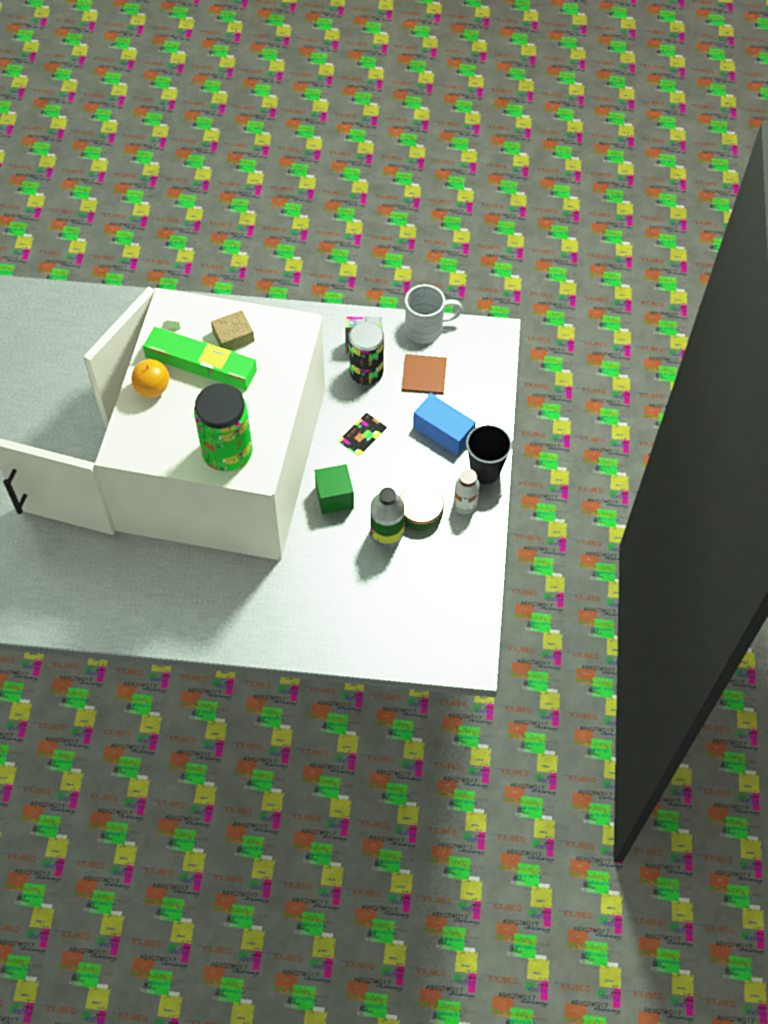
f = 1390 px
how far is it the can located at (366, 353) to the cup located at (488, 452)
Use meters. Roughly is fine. The distance from the can located at (366, 353) to the cup located at (488, 452) is 0.3 m.
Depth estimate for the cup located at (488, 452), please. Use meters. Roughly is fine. The distance from the camera to the cup located at (488, 452) comes out to 2.6 m.
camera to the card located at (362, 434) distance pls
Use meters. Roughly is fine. The camera is separated from the card located at (362, 434) by 2.6 m.
